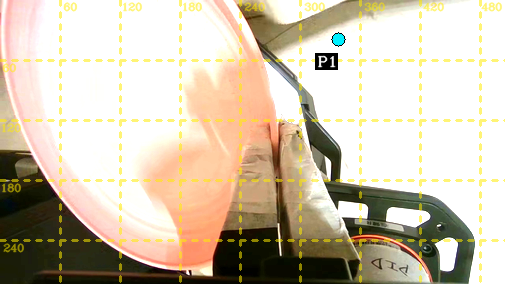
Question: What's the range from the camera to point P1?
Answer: It's roughly 60.3 cm from the lens.

